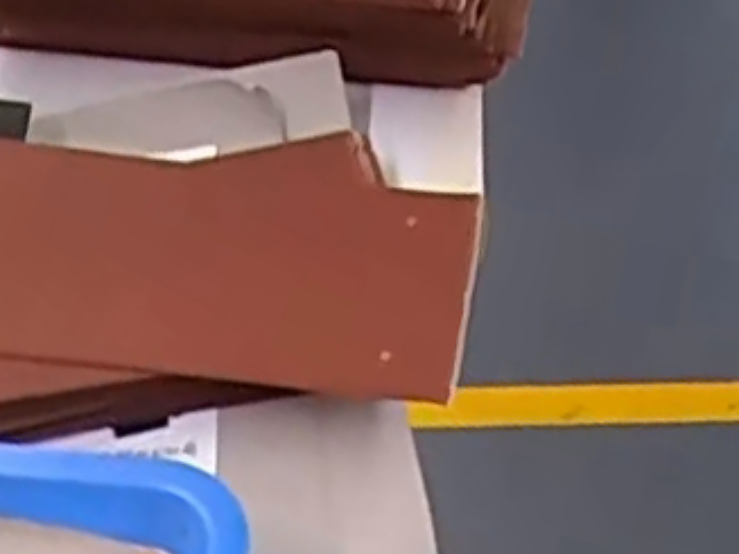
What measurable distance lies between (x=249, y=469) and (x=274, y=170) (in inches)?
5.24

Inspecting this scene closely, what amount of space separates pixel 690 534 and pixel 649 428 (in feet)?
0.407

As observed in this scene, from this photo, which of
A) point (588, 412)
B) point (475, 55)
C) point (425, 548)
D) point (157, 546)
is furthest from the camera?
point (588, 412)

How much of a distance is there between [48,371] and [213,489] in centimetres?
10.9

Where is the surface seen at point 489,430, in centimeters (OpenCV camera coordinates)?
(12.4, 15.9, 141.3)

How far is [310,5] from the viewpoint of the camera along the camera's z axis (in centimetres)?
59.8

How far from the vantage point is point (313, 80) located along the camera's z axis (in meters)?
0.609

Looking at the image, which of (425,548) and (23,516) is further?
(425,548)

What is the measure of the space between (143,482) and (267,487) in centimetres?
8.1

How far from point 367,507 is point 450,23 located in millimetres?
220

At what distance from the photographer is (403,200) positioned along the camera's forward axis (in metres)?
0.556

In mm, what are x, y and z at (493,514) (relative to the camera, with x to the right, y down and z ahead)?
(130, 248, 1428)

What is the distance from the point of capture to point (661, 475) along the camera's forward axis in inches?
55.61

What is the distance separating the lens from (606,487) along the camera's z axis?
1.419m

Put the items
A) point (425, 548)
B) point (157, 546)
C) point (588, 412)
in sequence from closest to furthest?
point (157, 546) → point (425, 548) → point (588, 412)

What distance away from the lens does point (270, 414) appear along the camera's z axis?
1.673 feet

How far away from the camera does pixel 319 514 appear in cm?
48.8

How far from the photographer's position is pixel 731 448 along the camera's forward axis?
140.2cm

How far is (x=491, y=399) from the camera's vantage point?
55.28 inches

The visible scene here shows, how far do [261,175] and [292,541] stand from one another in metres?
0.161

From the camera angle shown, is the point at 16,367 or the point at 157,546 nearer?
the point at 157,546

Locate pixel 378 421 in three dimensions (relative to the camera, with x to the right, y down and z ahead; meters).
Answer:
(0.003, 0.053, 0.498)
